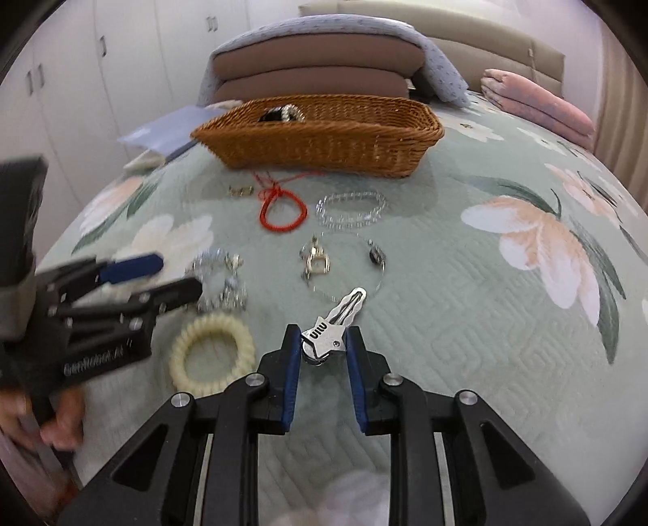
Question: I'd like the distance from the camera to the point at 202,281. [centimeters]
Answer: 17.1

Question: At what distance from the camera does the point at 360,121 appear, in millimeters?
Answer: 333

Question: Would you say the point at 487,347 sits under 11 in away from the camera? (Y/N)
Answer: Y

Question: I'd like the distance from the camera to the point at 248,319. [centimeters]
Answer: 14.6

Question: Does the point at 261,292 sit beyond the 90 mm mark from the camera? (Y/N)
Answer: Y

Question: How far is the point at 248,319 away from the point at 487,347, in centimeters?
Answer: 14.7

